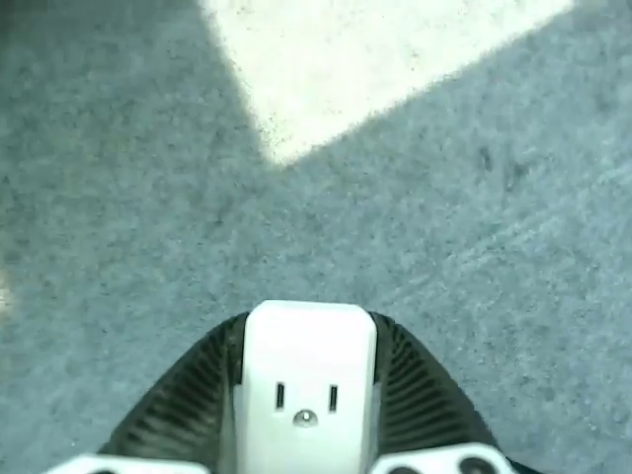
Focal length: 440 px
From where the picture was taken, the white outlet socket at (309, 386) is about 0.108 m away.
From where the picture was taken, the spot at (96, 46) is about 0.207 m away.
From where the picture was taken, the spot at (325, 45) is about 0.211 m away.
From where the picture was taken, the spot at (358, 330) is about 0.111 m away.
